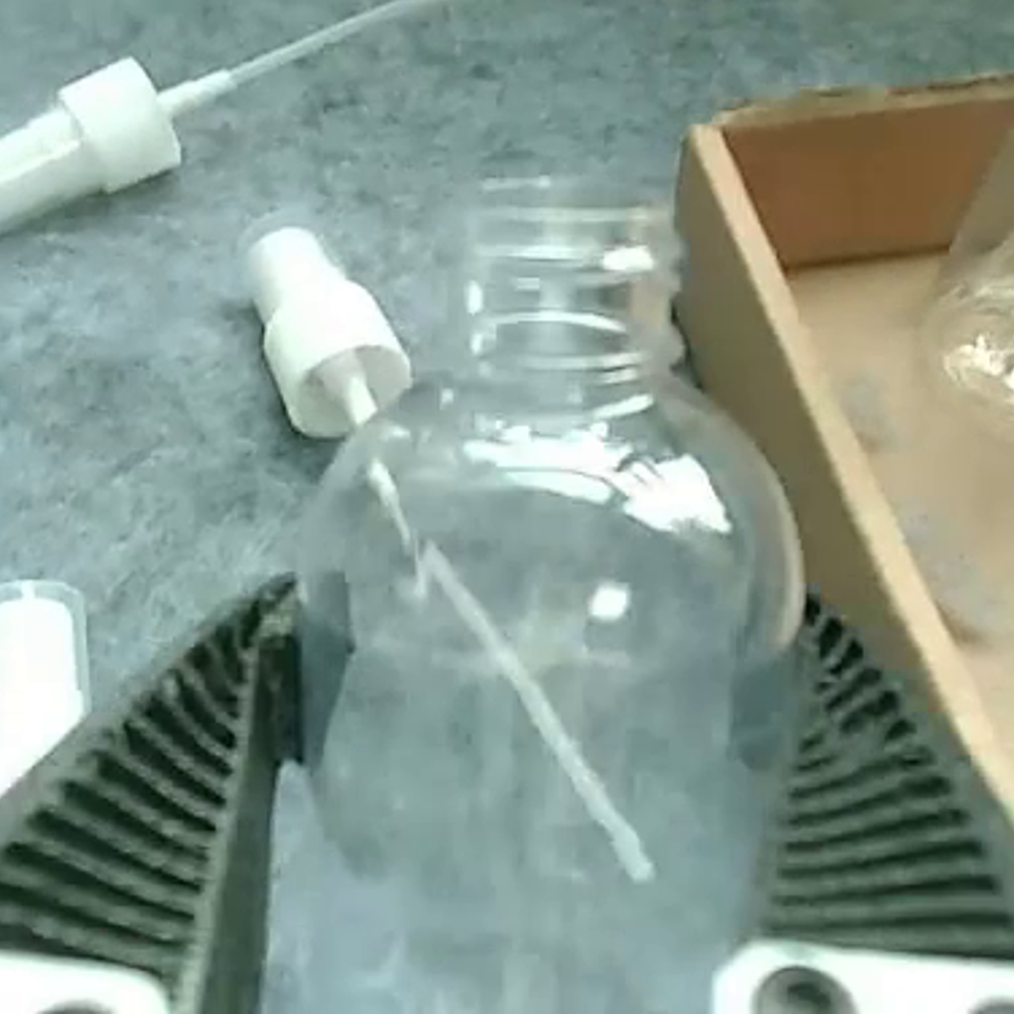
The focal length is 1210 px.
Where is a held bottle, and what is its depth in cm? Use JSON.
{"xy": [535, 502], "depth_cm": 10.7}
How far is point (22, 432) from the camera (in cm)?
22.2
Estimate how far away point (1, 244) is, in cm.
24.9
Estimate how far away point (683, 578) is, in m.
0.11
